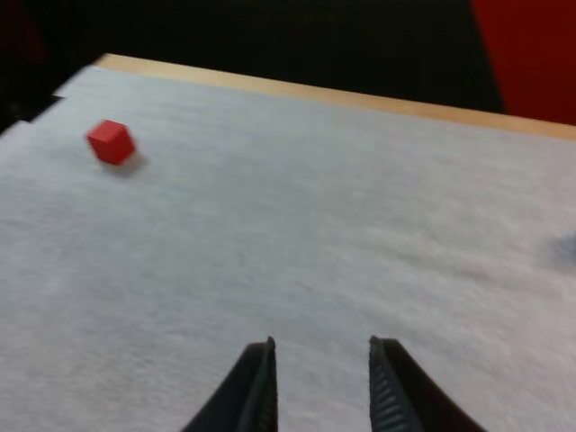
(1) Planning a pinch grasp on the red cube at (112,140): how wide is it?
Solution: 5.2cm
